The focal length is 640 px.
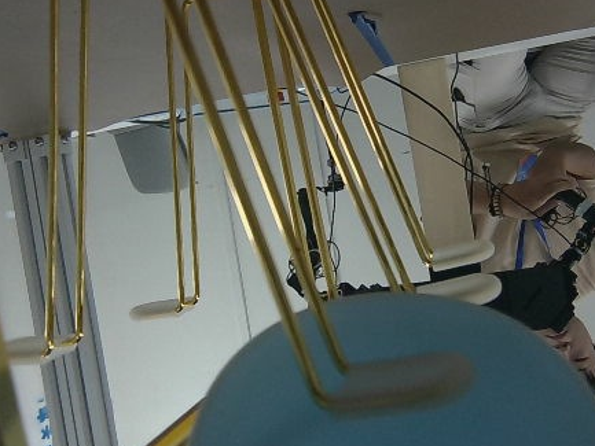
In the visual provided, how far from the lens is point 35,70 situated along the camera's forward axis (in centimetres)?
45.2

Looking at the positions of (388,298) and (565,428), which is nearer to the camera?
(565,428)

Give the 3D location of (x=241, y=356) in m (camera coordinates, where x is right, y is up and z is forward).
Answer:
(-0.015, -0.036, 0.178)

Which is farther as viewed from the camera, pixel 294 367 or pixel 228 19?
pixel 228 19

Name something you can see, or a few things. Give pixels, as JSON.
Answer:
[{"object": "capped prong", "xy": [397, 380]}]

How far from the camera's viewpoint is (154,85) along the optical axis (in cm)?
56.0

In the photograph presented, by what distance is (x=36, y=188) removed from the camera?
71.9cm

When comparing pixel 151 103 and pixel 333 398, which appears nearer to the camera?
pixel 333 398

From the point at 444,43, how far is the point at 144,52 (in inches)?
10.36

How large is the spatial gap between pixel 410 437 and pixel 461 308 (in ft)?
0.125

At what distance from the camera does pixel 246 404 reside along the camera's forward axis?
0.554 feet

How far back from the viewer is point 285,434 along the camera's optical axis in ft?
0.543

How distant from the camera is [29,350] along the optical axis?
0.213m

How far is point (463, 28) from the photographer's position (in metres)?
0.505

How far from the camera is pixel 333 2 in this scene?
1.272 feet

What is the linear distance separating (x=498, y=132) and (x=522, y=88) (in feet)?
0.419

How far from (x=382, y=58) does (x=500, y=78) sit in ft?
2.915

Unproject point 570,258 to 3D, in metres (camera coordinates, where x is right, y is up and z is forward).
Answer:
(0.550, -0.073, 1.250)
